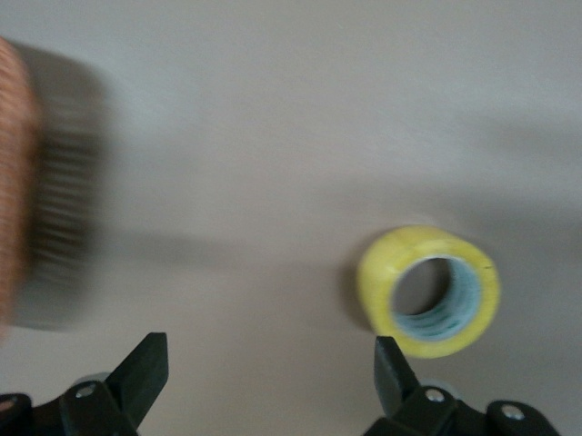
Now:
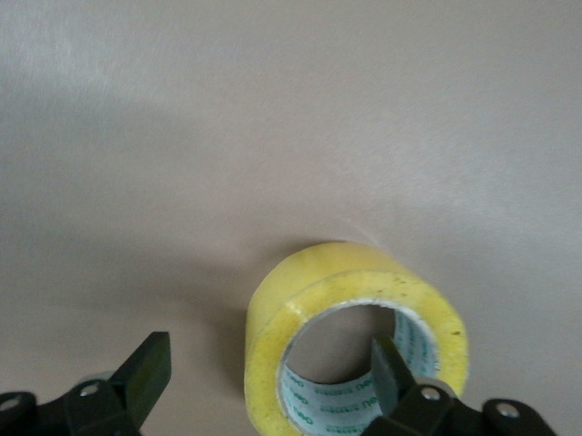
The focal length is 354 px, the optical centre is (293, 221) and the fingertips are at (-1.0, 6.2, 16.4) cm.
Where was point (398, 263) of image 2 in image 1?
[447, 232]
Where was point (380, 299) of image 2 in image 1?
[440, 254]
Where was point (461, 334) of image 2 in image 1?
[492, 267]
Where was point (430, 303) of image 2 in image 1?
[470, 252]
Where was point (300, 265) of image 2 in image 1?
[388, 242]
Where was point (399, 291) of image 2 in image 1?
[450, 248]
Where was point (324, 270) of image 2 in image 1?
[403, 243]
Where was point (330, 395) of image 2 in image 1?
[418, 319]
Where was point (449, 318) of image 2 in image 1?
[483, 259]
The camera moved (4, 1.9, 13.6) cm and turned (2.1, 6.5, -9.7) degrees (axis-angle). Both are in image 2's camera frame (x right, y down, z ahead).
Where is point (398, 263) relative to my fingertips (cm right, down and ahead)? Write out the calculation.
In image 1: (447, 232)
Lens distortion: small
With the camera's turn undone = (447, 232) rotated by (-2.1, -6.5, 9.7) degrees = (397, 266)
Parallax in y = 266 - 263 = 3 px, too small to triangulate
Depth by eye: about 19.5 cm
Right of the camera = (x - centre x) * depth / focal length = (398 - 293) * 19.5 / 354 = 5.8 cm
Down from the camera = (y - centre y) * depth / focal length = (263 - 221) * 19.5 / 354 = 2.3 cm
Offset = (right, down, depth) - fingertips = (5.8, 2.3, 19.5) - (-1.0, 6.2, 16.4) = (6.8, -3.9, 3.1) cm
Is that point where the fingertips would close? no
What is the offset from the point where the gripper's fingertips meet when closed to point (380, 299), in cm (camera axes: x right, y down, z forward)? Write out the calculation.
In image 1: (440, 254)
Lens distortion: small
With the camera's turn undone = (440, 254) rotated by (-2.1, -6.5, 9.7) degrees = (387, 286)
Parallax in y = 286 - 299 = -13 px
Pixels from centre = 286 - 221 = 65 px
Depth = (focal length * move down - pixels from centre * move ahead) / parallax = (354 * 1.9 - 65 * 13.6) / (-13) = (672.6 - 884) / (-13) = -211.4 / (-13) = 16.3 cm
Right of the camera = (x - centre x) * depth / focal length = (380 - 293) * 16.3 / 354 = 4.0 cm
Down from the camera = (y - centre y) * depth / focal length = (299 - 221) * 16.3 / 354 = 3.6 cm
Offset = (right, down, depth) - fingertips = (4.0, 3.6, 16.3) - (-1.0, 6.2, 16.4) = (5.0, -2.6, -0.1) cm
Is that point where the fingertips would close? no
